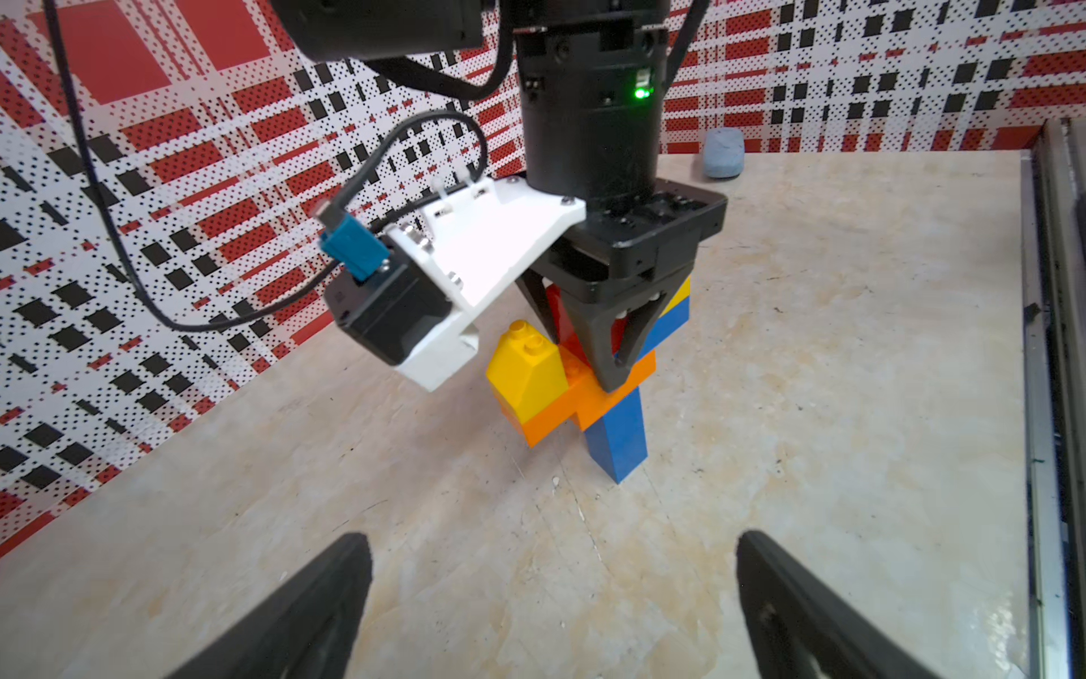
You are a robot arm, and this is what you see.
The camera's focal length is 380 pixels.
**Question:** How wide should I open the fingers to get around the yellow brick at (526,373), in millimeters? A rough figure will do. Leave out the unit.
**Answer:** 39

